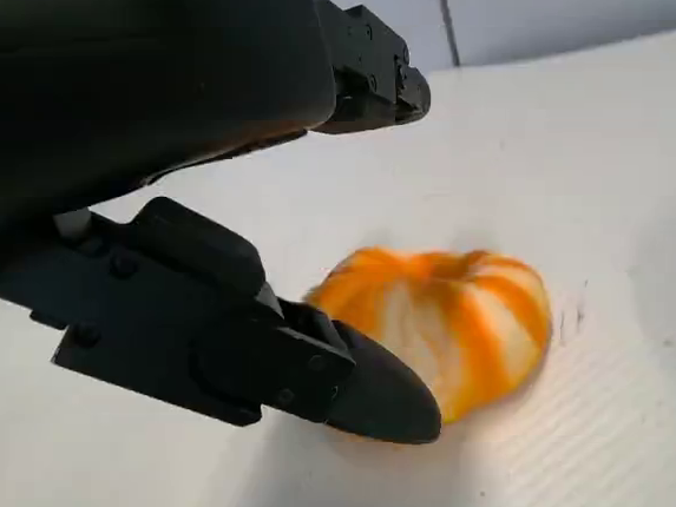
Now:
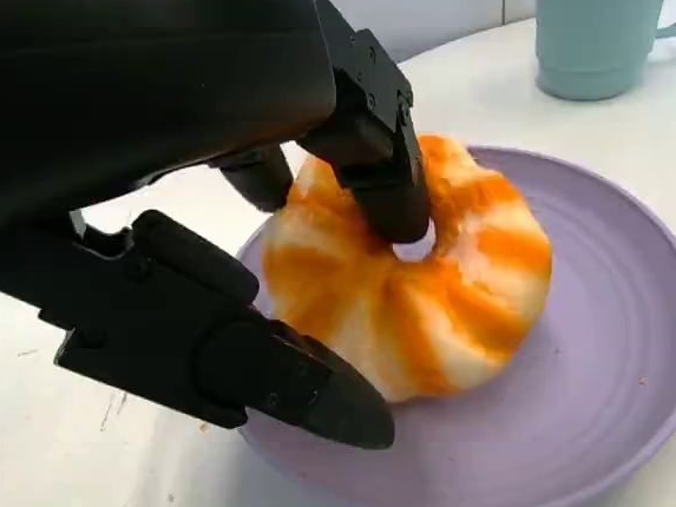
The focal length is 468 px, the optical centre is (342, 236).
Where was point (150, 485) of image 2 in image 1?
[658, 447]
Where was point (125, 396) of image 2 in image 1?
[574, 341]
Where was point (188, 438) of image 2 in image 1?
out of view
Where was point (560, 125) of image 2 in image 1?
out of view
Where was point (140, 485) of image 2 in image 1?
[642, 443]
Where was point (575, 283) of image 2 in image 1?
out of view
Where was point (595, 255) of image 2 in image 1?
out of view
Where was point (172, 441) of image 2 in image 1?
[670, 404]
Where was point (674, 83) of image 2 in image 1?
out of view
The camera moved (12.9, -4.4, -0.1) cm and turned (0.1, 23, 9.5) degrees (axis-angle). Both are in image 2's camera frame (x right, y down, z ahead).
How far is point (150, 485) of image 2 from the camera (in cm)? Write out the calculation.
Same point in image 1: (658, 447)
Lens distortion: small
Corrected for the turn = (658, 447) rotated by (-0.1, -23, -9.5) degrees = (458, 381)
Parallax in x = 458 − 150 = 308 px
Pixels from centre = 458 − 342 = 116 px
Depth = (focal length × move right − pixels from centre × move ahead) / parallax = (468 × 12.9 − 116 × (-0.1)) / 308 = (6037.2 − (-11.6)) / 308 = 6048.8 / 308 = 19.6 cm
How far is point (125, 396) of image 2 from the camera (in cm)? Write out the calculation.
Same point in image 1: (574, 341)
Lens distortion: small
Corrected for the turn = (574, 341) rotated by (-0.1, -23, -9.5) degrees = (383, 310)
Parallax in x = 383 − 125 = 258 px
Pixels from centre = 383 − 342 = 41 px
Depth = (focal length × move right − pixels from centre × move ahead) / parallax = (468 × 12.9 − 41 × (-0.1)) / 258 = (6037.2 − (-4.1)) / 258 = 6041.3 / 258 = 23.4 cm
